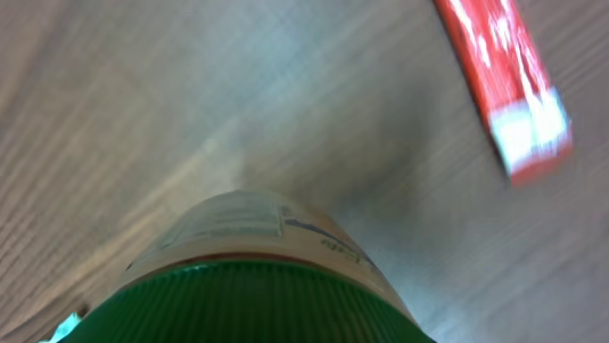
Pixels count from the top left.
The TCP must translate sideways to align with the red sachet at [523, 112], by 13cm to the right.
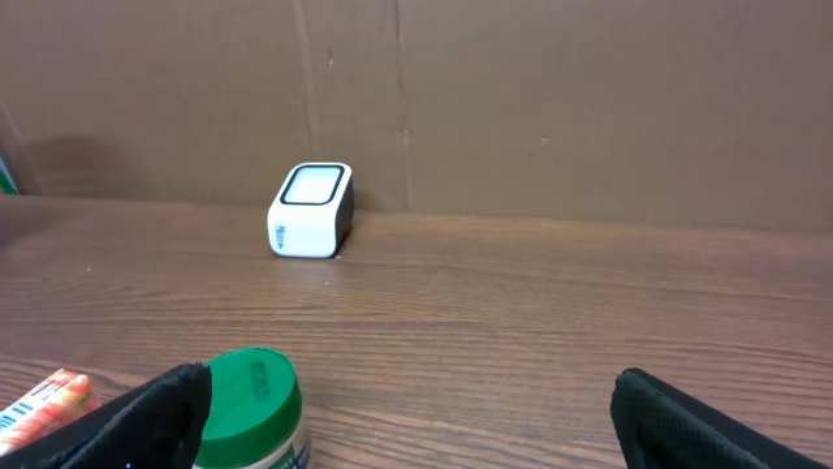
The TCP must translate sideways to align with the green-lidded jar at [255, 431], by 8cm to the left.
